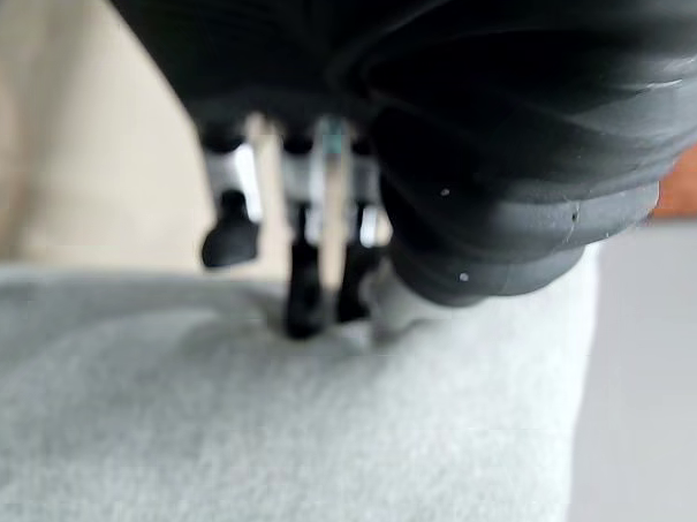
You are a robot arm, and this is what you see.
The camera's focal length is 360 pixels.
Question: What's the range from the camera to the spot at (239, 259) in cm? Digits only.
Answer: 11.5

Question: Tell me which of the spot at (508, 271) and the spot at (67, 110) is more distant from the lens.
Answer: spot at (67, 110)

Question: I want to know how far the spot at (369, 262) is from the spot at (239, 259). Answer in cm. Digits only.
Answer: 4.2

